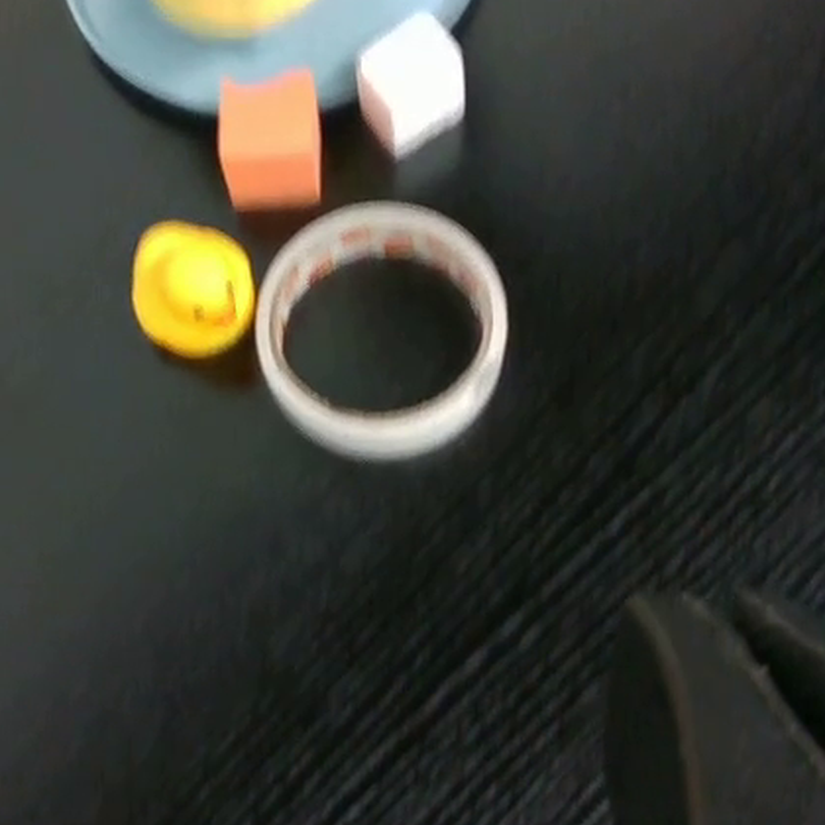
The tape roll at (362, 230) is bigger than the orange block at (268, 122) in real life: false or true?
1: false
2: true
2: true

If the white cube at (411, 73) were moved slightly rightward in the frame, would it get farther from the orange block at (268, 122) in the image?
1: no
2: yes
2: yes

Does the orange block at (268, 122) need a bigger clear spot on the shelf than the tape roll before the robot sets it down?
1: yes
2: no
2: no

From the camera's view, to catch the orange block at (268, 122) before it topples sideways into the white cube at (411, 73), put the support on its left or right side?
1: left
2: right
2: right

